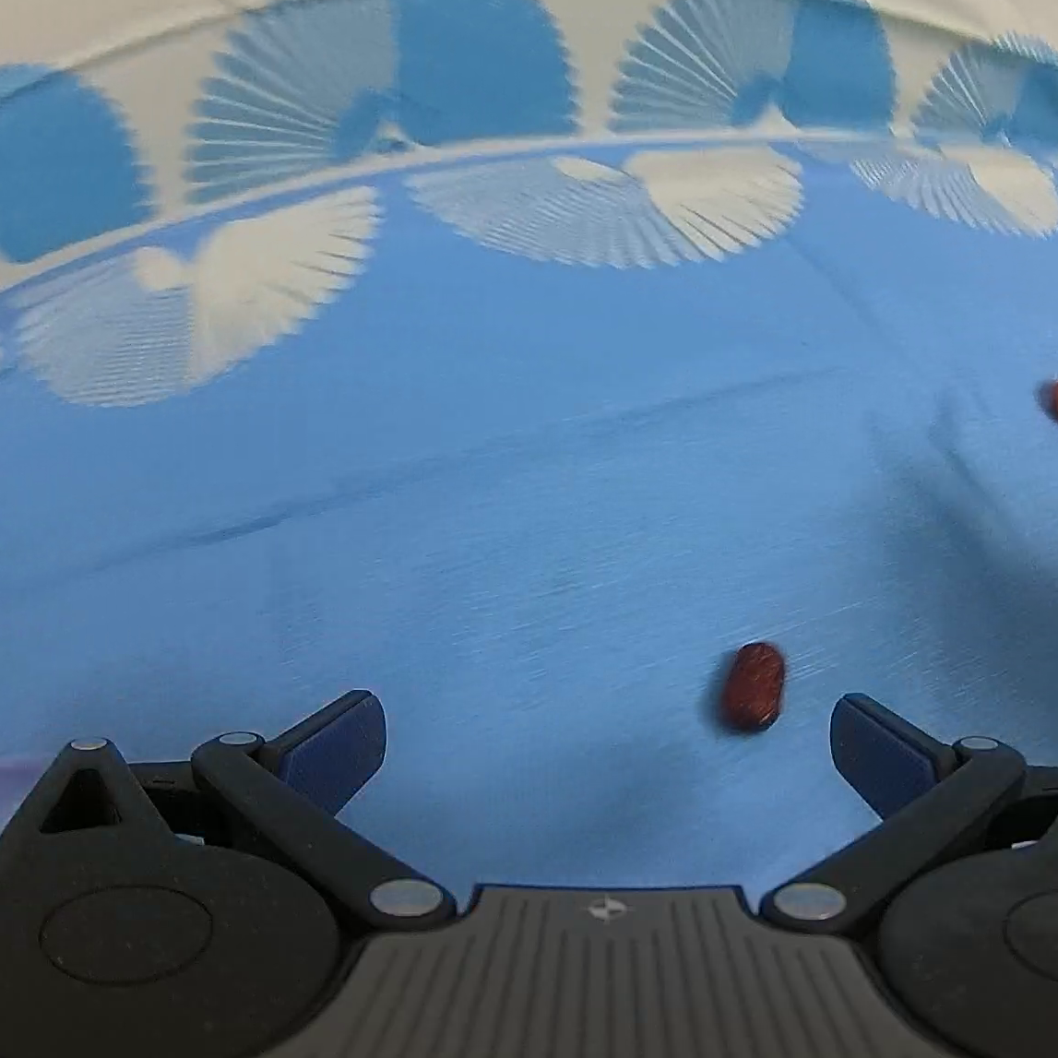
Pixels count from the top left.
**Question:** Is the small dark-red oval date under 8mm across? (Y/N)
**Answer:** N

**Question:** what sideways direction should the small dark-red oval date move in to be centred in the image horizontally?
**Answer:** left

